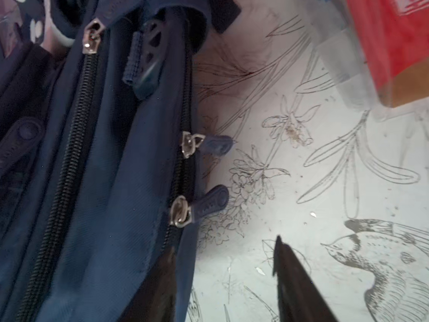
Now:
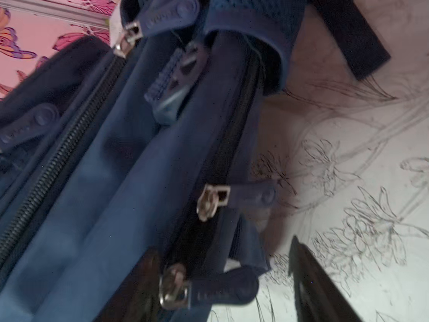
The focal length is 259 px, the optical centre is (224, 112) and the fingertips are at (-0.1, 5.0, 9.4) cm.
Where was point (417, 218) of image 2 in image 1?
[277, 161]
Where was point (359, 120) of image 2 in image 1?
[229, 94]
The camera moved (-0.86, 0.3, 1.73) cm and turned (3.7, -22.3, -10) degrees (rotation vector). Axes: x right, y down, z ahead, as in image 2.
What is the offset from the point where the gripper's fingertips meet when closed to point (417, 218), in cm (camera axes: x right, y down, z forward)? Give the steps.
In image 1: (277, 161)
Lens distortion: small
Corrected for the turn = (277, 161) rotated by (-3.7, 22.3, 10) degrees = (386, 209)
Parallax in x = 386 - 417 = -31 px
Pixels from centre = 386 - 224 = 162 px
Depth = (focal length · move right - pixels from centre · move ahead) / parallax = (259 · (-0.86) - 162 · 1.73) / (-31) = (-222.74 - 280.26) / (-31) = -503 / (-31) = 16.2 cm
Right of the camera ≈ 12.2 cm
Down from the camera ≈ 6.2 cm
Offset = (right, down, depth) - fingertips = (12.2, 6.2, 16.2) - (-0.1, 5.0, 9.4) = (12.3, 1.2, 6.8) cm
Between the fingers? no
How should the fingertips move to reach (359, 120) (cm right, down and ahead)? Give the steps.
In image 1: (229, 94)
Lens distortion: small
Corrected for the turn = (229, 94) rotated by (-3.7, 22.3, 10) degrees = (337, 121)
Parallax in x = 337 - 359 = -22 px
Pixels from centre = 337 - 224 = 113 px
Depth = (focal length · move right - pixels from centre · move ahead) / parallax = (259 · (-0.86) - 113 · 1.73) / (-22) = (-222.74 - 195.49) / (-22) = -418.23 / (-22) = 19.0 cm
Right of the camera = (x - centre x) · depth / focal length = (359 - 224) · 19.0 / 259 = 9.9 cm
Down from the camera = (y - centre y) · depth / focal length = (120 - 112) · 19.0 / 259 = 0.6 cm
Offset = (right, down, depth) - fingertips = (9.9, 0.6, 19.0) - (-0.1, 5.0, 9.4) = (10.0, -4.4, 9.6) cm
Between the fingers? no
